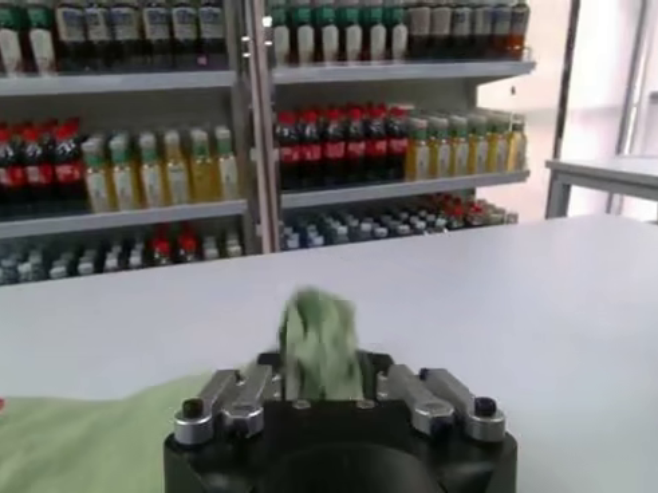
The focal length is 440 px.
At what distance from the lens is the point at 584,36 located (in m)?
2.159

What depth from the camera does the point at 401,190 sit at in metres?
1.428

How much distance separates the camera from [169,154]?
1204mm

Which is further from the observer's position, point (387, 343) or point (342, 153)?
point (342, 153)

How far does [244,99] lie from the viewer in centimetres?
118.7

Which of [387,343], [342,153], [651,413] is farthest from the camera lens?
[342,153]

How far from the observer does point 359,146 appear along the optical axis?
53.89 inches

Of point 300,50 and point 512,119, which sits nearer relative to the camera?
point 300,50

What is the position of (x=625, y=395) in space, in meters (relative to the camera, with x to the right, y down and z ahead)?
(0.213, 0.108, 0.330)

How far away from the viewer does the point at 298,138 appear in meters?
1.313

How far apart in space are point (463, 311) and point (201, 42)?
1.077 metres

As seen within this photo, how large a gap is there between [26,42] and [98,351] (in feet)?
3.466

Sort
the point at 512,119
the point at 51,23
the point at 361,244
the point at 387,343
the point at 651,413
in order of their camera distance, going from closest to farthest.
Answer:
the point at 651,413 → the point at 387,343 → the point at 361,244 → the point at 51,23 → the point at 512,119

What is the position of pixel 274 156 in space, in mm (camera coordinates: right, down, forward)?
(-150, -243, 1191)

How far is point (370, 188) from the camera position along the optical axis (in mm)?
1385

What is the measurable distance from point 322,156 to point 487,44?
64.8 centimetres

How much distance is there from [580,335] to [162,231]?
1251mm

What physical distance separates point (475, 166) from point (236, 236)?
82.8 centimetres

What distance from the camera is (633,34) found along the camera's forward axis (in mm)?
2245

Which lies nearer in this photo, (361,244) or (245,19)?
(361,244)

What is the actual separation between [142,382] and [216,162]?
3.254 feet

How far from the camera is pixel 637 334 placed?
0.409m

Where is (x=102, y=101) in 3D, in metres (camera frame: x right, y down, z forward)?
(-0.725, -0.465, 1.366)
